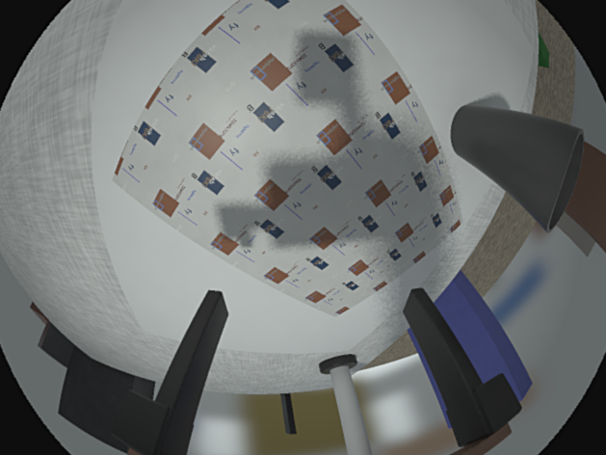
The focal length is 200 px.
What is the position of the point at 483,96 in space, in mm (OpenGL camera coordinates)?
(171, 124, -108)

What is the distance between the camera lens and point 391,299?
0.259 meters

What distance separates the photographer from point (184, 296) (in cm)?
19.4

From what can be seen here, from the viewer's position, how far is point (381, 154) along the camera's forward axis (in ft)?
0.448

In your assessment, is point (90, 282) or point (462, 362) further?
point (90, 282)

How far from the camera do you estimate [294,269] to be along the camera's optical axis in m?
0.190

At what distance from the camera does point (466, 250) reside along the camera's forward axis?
0.234 meters

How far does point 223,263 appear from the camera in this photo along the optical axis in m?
0.174

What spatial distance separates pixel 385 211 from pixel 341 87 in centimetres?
10.8

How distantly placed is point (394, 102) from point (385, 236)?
12.1 cm

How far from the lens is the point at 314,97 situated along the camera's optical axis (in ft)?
0.356

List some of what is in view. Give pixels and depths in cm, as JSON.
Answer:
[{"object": "cup", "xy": [507, 162], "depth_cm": 7.8}]

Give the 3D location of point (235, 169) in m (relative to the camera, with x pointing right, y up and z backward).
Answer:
(-0.046, 0.039, -0.128)

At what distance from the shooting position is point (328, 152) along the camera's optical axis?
5.17 inches

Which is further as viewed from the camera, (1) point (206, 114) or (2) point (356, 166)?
(2) point (356, 166)

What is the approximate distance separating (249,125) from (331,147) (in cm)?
5.7

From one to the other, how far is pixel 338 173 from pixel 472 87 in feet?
0.514

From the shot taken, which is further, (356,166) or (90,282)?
(90,282)
